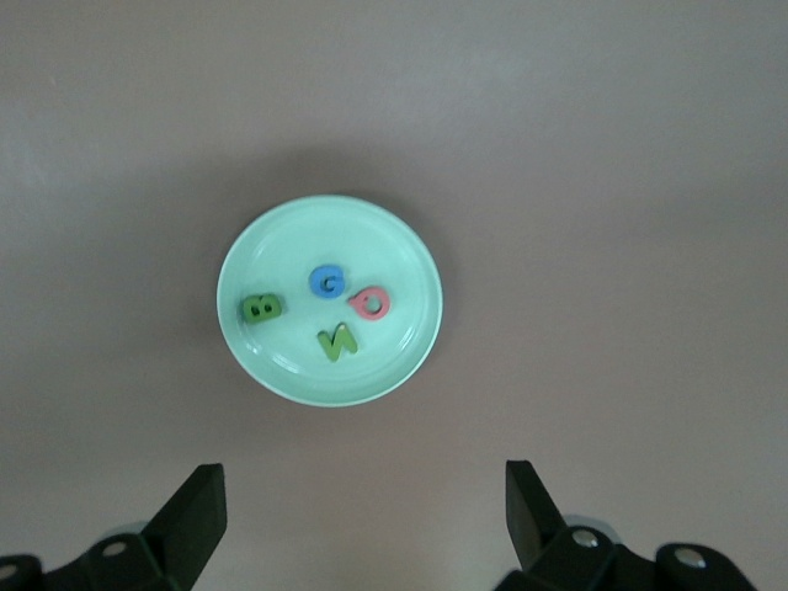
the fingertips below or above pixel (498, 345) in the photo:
below
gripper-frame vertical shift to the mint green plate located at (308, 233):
up: 3 in
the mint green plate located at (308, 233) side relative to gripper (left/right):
left
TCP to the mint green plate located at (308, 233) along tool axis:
11 in
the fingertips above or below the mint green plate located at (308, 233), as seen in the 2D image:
below
